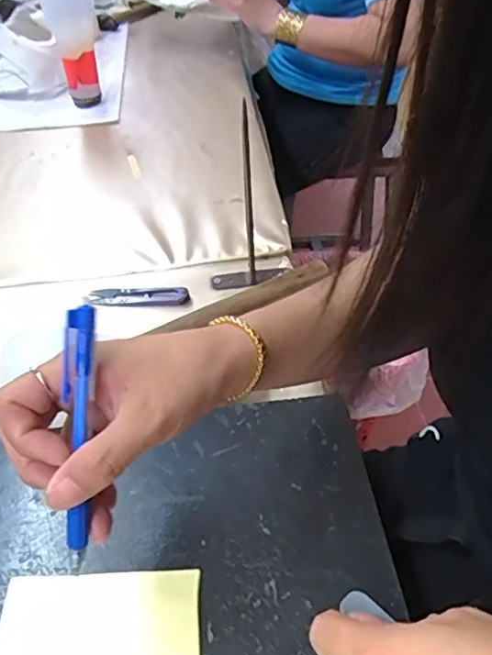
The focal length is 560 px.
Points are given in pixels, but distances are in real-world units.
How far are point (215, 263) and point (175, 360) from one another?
12.26 inches

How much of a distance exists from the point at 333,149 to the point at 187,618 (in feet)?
3.22

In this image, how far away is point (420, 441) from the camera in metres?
0.50

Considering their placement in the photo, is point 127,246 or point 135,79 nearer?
point 127,246

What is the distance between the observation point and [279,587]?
1.091ft

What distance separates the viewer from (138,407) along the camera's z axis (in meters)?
0.26

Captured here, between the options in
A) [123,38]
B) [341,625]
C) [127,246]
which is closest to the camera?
[341,625]

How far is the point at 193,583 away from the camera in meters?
0.33

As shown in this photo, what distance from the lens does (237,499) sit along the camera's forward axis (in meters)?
0.37

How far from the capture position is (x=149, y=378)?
0.872 feet

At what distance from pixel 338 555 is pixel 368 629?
5.06 inches

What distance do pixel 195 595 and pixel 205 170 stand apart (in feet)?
1.78

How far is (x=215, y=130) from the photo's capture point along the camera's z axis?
801 mm

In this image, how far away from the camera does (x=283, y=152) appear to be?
3.589 feet

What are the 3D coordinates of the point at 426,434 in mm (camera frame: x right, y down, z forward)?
(160, 95, 504)

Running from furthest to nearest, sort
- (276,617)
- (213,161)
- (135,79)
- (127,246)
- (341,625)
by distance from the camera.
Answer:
(135,79), (213,161), (127,246), (276,617), (341,625)

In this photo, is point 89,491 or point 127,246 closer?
point 89,491

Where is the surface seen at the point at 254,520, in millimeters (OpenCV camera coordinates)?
(5, 124, 360)

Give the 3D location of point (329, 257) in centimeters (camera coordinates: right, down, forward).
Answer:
(16.7, -14.0, 111.8)

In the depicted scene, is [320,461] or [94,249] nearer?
[320,461]

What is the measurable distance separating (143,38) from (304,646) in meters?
1.02

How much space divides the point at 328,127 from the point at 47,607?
1013 millimetres

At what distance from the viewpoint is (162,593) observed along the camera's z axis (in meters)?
0.33
